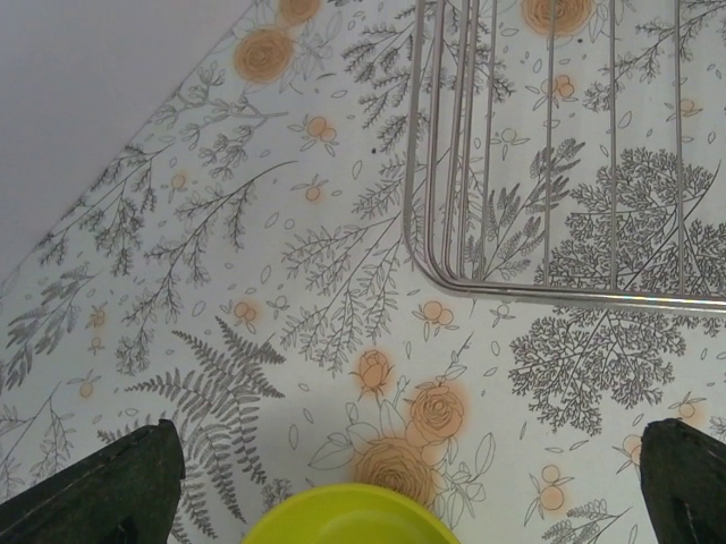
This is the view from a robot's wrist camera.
- What left-right and up-down translation of the end effector aligns it with the yellow-green bowl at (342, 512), leaving depth alone (inches)? Return JSON. Positive means right and down.
- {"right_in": -1.2, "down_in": 5.0}
- Compute the distance along the gripper's forward axis from the finger tips to the yellow-green bowl. (in inches) Return JSON.
- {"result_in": 3.4}
